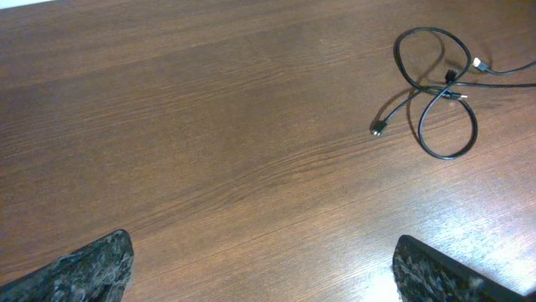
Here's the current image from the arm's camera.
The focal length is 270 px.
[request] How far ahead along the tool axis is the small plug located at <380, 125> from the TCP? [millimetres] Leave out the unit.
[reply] 382
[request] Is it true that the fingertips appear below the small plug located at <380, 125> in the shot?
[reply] yes
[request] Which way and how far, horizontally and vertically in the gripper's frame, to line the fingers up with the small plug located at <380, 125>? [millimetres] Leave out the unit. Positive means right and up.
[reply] [198, -98]
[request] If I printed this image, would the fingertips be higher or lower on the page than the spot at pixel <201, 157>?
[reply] lower
